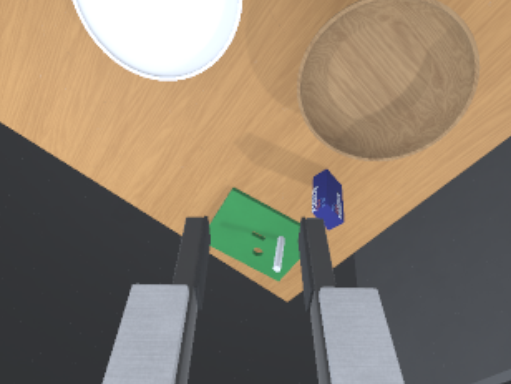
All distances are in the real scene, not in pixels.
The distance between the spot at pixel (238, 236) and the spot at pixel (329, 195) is 19.2 centimeters.
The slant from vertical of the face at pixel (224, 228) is 90 degrees.
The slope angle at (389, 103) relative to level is 0 degrees.
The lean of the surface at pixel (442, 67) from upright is 55 degrees.
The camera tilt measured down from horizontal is 54 degrees.
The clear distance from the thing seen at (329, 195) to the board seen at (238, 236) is 6.9 centimeters.
